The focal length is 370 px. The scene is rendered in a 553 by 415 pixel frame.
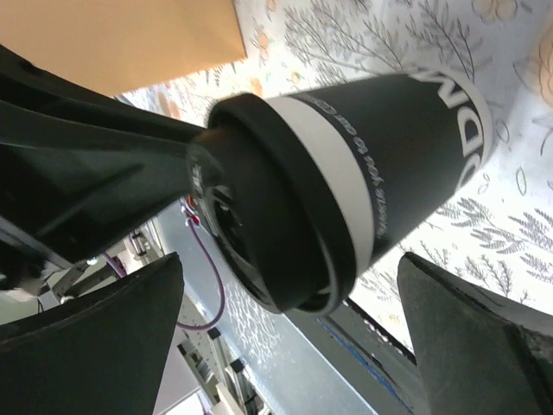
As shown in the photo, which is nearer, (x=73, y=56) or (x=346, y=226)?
(x=346, y=226)

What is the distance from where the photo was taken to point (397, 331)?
0.978ft

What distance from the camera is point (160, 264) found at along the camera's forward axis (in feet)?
0.418

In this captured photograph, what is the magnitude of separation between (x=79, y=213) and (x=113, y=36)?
0.155 metres

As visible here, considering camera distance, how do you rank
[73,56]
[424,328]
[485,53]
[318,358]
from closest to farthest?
[424,328] → [485,53] → [73,56] → [318,358]

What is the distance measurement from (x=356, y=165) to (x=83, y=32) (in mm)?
223

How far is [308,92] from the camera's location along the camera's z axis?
0.136 meters

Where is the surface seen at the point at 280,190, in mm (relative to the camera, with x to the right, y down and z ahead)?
(1, -5, 109)

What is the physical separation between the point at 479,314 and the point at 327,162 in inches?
2.27

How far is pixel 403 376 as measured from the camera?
0.314 metres

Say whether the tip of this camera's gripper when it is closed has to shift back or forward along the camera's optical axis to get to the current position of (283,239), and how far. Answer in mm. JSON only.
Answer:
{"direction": "back", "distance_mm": 39}

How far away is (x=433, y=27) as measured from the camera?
6.79 inches

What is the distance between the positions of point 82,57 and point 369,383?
369 mm

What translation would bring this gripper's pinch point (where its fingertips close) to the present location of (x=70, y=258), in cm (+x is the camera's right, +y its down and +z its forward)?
(-9.2, 0.2, 1.1)

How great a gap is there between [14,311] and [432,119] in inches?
33.98

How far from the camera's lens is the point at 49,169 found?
5.62 inches

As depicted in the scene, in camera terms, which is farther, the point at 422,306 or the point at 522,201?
the point at 522,201

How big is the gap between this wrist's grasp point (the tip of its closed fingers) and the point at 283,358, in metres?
0.467

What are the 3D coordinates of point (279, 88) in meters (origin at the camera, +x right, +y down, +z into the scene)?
(0.003, -0.093, 0.294)

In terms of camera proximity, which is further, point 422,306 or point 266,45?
point 266,45

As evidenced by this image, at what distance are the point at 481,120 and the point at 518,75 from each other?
0.072ft

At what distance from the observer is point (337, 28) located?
0.726 ft

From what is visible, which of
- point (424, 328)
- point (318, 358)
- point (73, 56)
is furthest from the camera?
point (318, 358)

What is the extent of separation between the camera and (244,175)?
0.109m

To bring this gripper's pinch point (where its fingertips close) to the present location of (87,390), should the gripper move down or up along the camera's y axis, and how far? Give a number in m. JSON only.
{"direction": "down", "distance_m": 0.019}

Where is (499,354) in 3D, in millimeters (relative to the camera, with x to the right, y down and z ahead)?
(45, 30, 73)

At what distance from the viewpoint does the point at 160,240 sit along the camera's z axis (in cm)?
101.4
